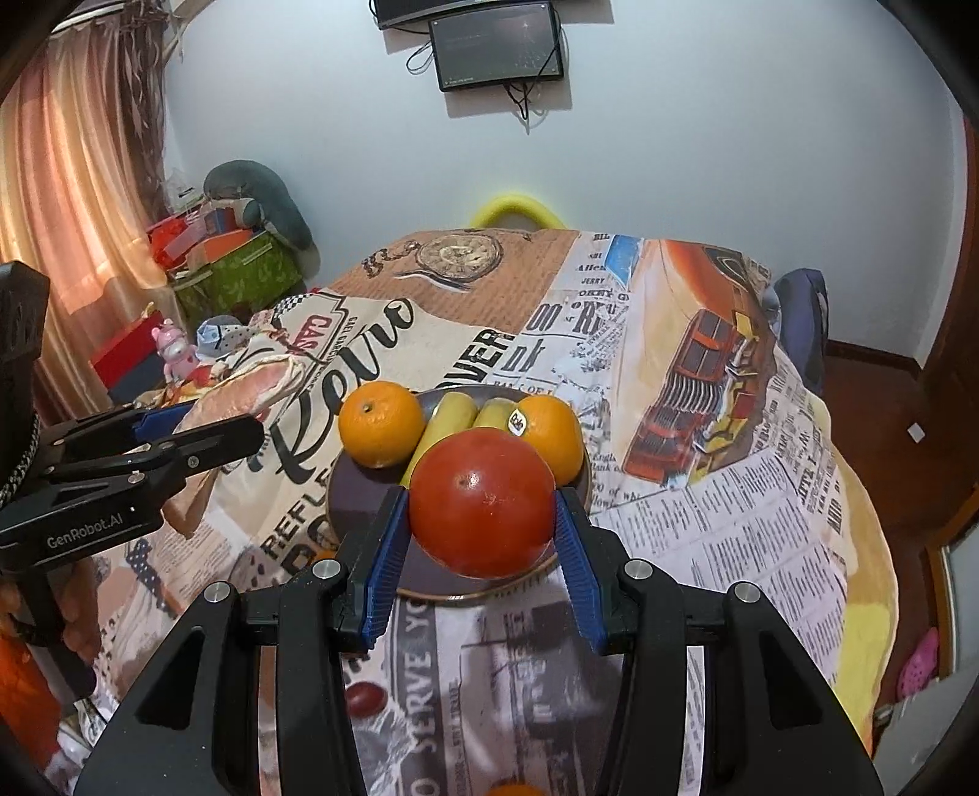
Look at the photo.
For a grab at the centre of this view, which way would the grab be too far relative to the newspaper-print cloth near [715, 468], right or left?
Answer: left
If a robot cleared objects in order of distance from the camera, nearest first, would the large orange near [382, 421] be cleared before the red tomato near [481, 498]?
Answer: no
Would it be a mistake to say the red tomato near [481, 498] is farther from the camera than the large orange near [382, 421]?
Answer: yes
